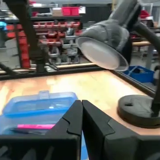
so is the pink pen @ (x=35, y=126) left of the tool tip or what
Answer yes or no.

yes

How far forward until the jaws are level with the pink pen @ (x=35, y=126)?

18.9 centimeters

